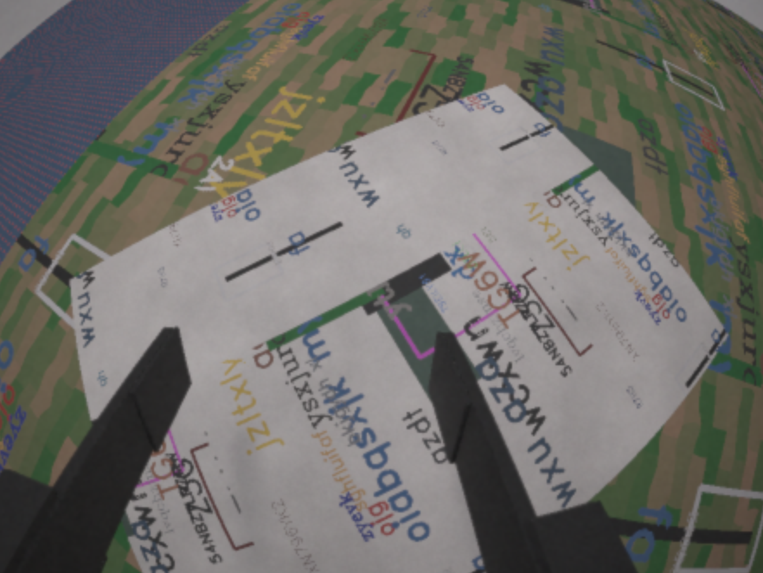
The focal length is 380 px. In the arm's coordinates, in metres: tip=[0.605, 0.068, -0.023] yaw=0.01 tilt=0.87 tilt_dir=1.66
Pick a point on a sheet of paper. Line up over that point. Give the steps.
Sheet of paper: at (336, 360)
Spot straight below the gripper: (323, 385)
Offset right in the image ≈ 0.004 m
Offset up in the image ≈ 0.010 m
Image right, in the arm's axes = (cos(yaw), sin(yaw)) = (cos(0.01), sin(0.01)) = (1.000, 0.010)
Image up, in the arm's axes = (-sin(yaw), cos(yaw)) = (-0.010, 1.000)
Move = offset right × image right + offset up × image up = 0.004 × (1.000, 0.010) + 0.010 × (-0.010, 1.000) = (0.004, 0.010) m
Goal = tip + move = (0.605, 0.068) + (0.004, 0.010) = (0.609, 0.078) m
Distance to move = √(0.004² + 0.010²) = 0.011 m
Lined up before moving (within 0.02 m)? 0.011 < 0.02, so yes
